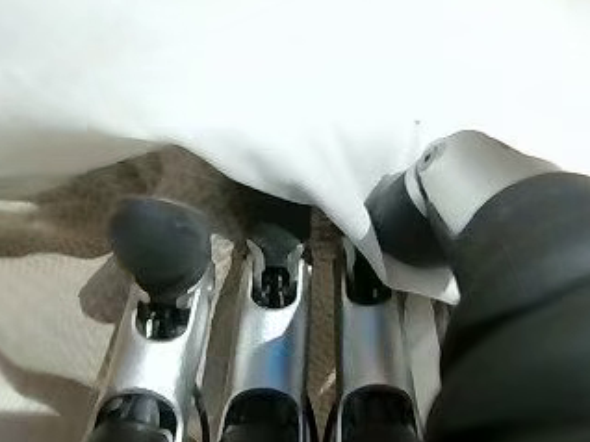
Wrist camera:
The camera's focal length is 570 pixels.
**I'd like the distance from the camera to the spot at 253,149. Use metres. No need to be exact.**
0.11

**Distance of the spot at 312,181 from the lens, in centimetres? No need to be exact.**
11

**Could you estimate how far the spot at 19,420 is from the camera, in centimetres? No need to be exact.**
22

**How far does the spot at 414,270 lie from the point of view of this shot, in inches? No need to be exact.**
4

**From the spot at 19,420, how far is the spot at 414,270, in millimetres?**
176

